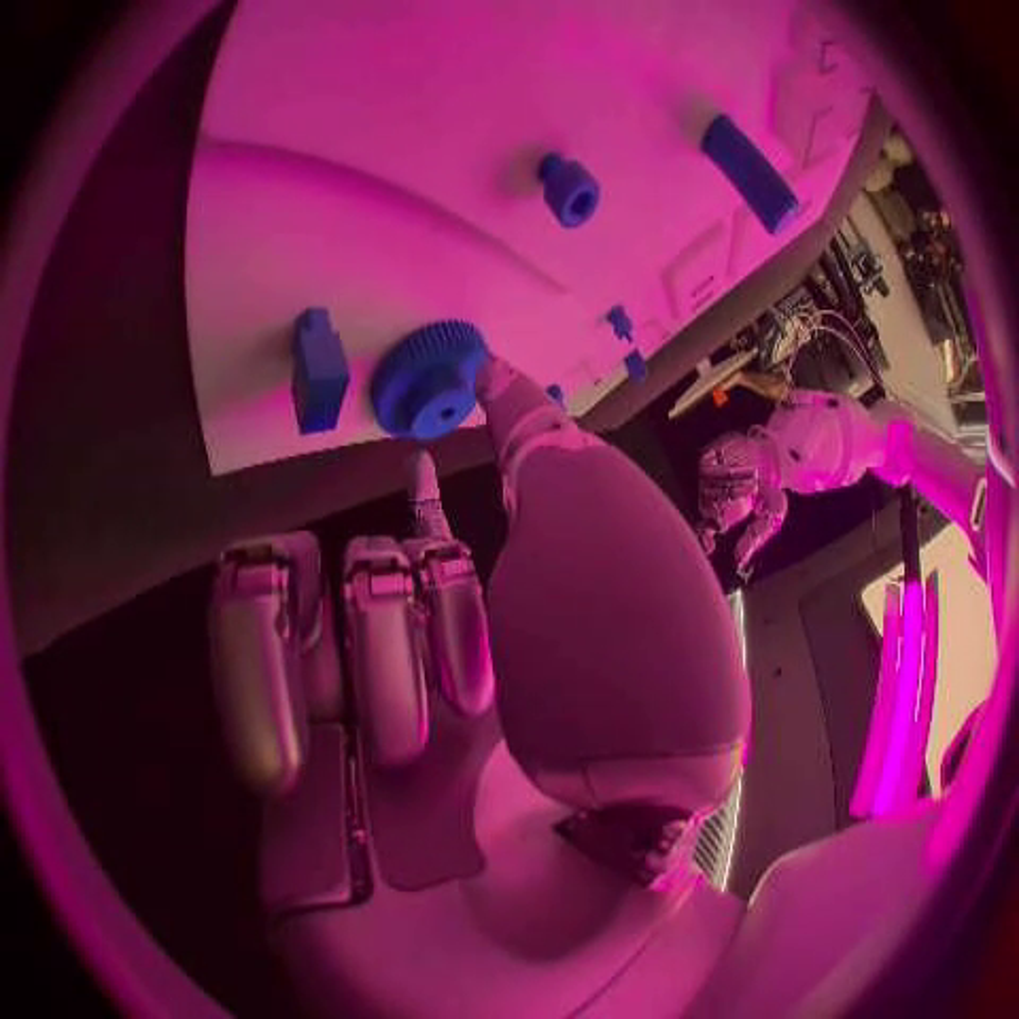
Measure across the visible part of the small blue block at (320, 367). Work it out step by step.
True size ≈ 3.1 cm
Endpoints: (320, 308), (320, 432)
Size in pixels = 432 − 308 = 124 px
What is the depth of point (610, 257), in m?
0.114
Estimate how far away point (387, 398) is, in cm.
10.9
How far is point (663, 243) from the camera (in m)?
0.120
